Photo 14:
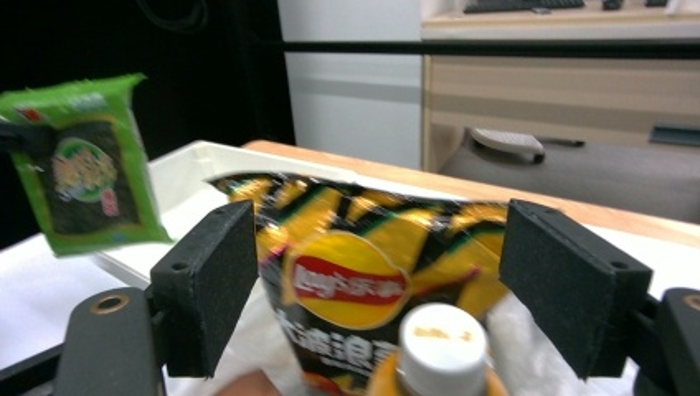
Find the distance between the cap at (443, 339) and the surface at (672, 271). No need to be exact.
376mm
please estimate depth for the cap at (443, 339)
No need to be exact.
126mm
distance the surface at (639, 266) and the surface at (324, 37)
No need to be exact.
1704mm
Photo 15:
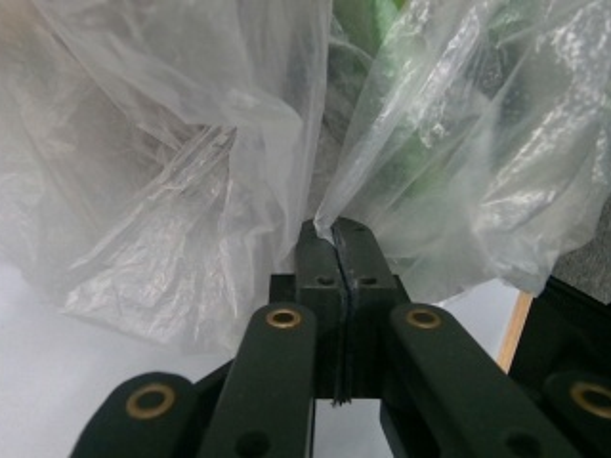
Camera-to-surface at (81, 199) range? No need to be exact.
106mm
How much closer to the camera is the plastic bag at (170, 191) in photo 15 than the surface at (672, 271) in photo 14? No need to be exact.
250mm
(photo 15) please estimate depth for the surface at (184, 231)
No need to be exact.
106mm
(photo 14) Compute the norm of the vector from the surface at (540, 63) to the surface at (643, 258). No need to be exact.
1102mm
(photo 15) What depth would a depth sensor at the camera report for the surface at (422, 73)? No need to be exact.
98mm
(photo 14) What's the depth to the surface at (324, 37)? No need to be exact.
1597mm
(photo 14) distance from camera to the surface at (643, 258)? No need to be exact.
379mm
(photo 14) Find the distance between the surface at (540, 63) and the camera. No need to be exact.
1267mm
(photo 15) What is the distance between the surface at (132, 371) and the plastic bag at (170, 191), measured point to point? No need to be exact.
46mm
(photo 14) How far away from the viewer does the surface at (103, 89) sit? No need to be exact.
270mm
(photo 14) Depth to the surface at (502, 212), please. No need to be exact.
153mm
